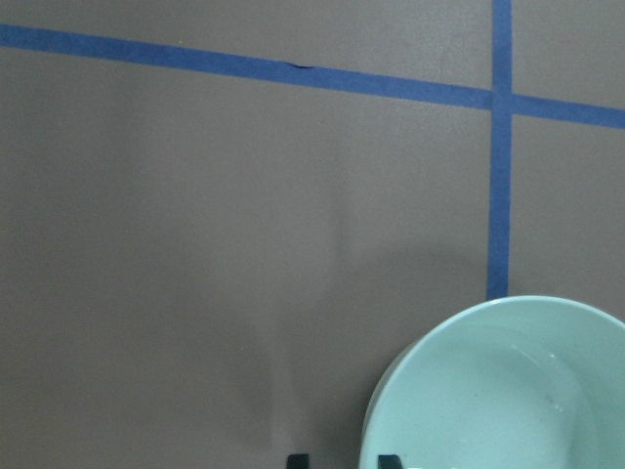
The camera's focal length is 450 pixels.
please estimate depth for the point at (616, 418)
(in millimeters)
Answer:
174 mm.
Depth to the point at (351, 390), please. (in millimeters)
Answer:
186 mm.
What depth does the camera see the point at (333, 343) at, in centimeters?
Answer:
18.8 cm.
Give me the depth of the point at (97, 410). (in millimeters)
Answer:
175 mm.
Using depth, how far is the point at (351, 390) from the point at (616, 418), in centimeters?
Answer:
10.3 cm.
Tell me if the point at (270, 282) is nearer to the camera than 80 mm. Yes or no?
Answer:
No.
